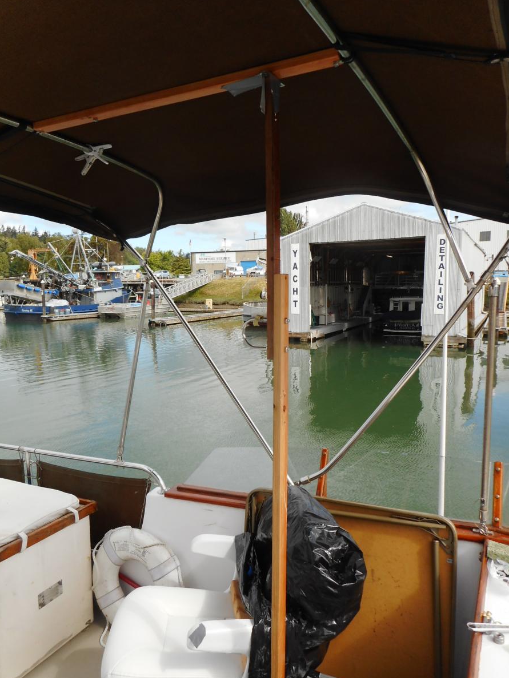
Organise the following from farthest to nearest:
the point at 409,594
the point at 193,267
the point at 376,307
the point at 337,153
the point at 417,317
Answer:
the point at 193,267, the point at 376,307, the point at 417,317, the point at 337,153, the point at 409,594

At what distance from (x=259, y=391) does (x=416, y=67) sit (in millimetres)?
9481

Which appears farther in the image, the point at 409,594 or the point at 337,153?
the point at 337,153

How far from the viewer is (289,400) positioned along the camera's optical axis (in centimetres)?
998

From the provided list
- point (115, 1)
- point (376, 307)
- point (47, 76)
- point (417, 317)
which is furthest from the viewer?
point (376, 307)

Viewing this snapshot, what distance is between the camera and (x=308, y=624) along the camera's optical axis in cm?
123

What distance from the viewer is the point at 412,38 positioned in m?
0.99

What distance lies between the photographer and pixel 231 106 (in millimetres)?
1449

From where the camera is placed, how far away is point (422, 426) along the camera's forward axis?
7788 mm

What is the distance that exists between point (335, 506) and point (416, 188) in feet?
4.60

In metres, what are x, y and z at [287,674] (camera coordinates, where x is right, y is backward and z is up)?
(0.09, -1.22, -0.92)

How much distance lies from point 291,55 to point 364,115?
43 centimetres

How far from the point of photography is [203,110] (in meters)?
1.46

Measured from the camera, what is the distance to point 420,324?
18.2m

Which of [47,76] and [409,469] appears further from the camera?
[409,469]

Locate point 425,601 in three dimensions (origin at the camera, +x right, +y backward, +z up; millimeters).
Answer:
(563, -1463, -866)

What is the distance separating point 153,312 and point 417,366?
989 inches

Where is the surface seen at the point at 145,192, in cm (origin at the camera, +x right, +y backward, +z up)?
(-54, -222, 74)

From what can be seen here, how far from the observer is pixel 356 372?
12514 millimetres

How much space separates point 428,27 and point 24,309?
30795 mm

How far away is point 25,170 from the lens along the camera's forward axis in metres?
1.89

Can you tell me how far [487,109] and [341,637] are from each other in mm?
1748

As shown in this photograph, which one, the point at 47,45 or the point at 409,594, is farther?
the point at 409,594
